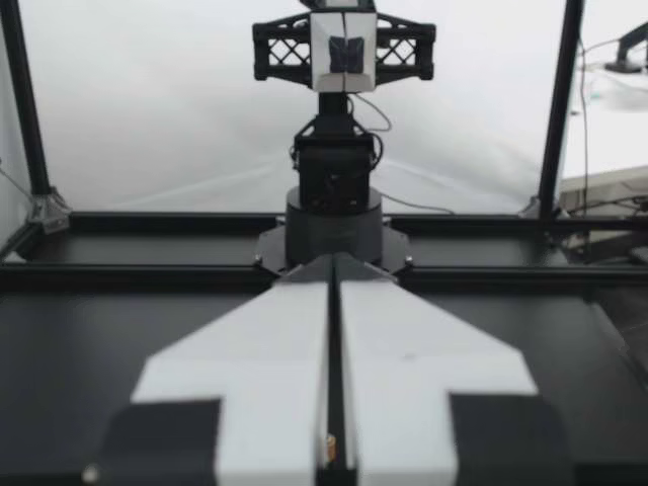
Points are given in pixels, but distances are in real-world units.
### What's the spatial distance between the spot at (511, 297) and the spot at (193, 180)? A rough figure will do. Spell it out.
forty-nine centimetres

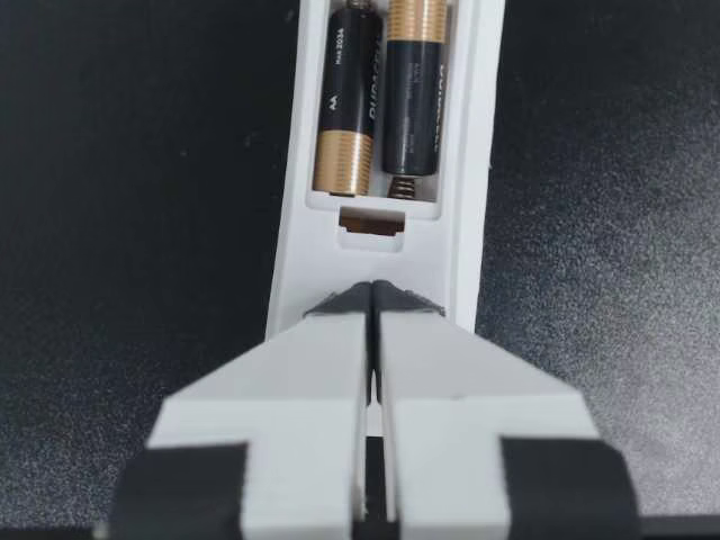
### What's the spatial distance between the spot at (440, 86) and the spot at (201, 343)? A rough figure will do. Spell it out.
ten centimetres

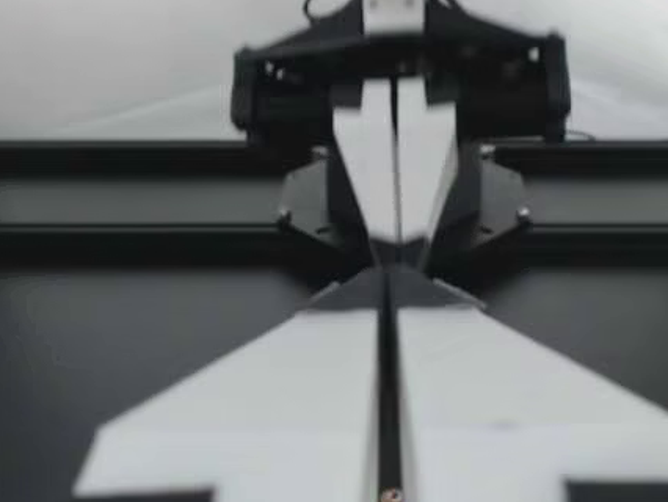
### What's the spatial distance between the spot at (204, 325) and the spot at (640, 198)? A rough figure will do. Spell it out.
thirty-eight centimetres

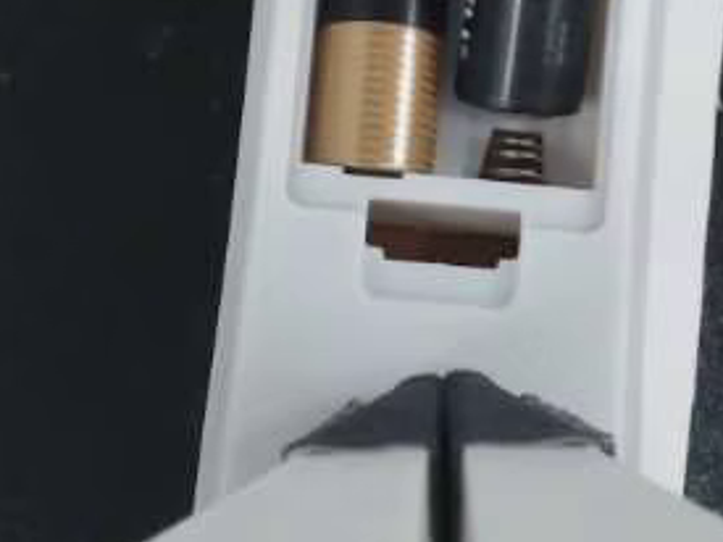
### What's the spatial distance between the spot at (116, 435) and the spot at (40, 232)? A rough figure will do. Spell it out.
three centimetres

